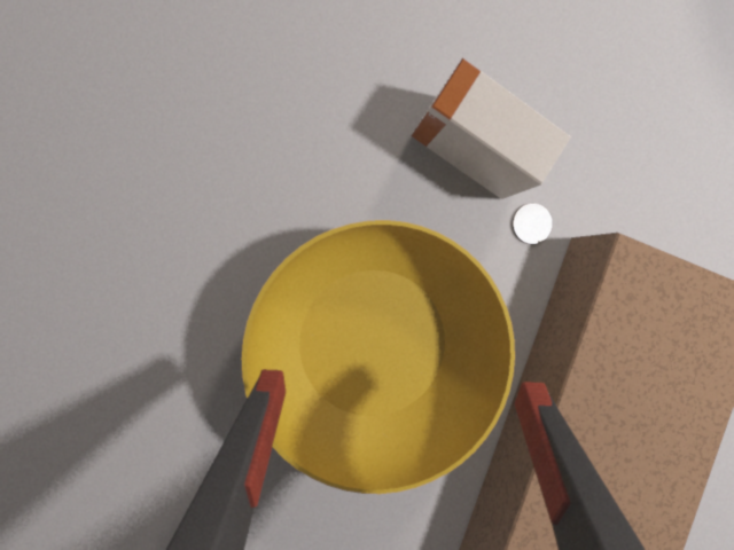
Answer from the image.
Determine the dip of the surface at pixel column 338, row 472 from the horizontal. 80°
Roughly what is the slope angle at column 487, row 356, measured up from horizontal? 63°
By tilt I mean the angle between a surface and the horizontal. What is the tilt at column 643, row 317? 0°
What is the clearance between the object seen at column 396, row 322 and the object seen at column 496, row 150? 3.9 cm
